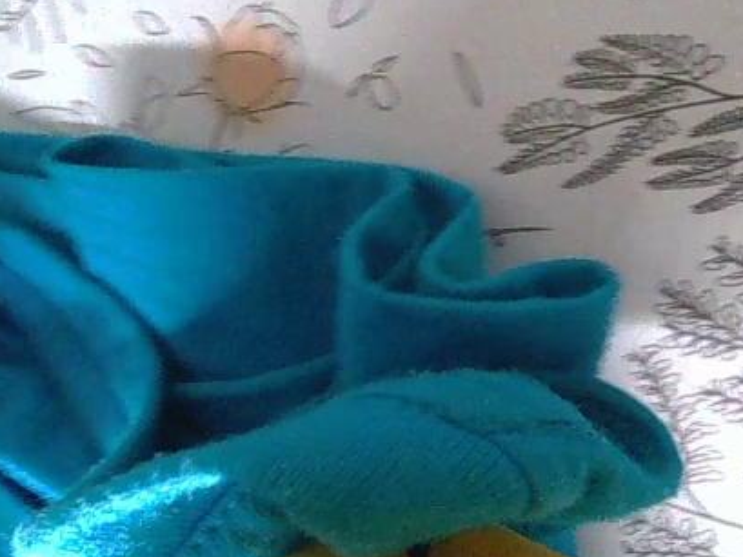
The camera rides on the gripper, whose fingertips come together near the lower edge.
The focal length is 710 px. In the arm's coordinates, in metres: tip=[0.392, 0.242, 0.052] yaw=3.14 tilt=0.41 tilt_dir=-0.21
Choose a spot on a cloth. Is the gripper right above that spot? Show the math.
Cloth: pixel (153, 365)
Going straight down, the gripper lands at: (498, 409)
Offset right in the image ≈ -0.060 m
Offset up in the image ≈ 0.008 m
Image right, in the arm's axes = (cos(yaw), sin(yaw)) = (cos(3.14), sin(3.14)) = (-1.000, 0.002)
Image up, in the arm's axes = (-sin(yaw), cos(yaw)) = (-0.002, -1.000)
Move = offset right × image right + offset up × image up = -0.060 × (-1.000, 0.002) + 0.008 × (-0.002, -1.000) = (0.060, -0.008) m
Goal = tip + move = (0.392, 0.242) + (0.060, -0.008) = (0.452, 0.234) m
Distance to move = √(0.060² + (-0.008)²) = 0.061 m
Lined up (within 0.02 m)? 0.061 ≥ 0.02, so no
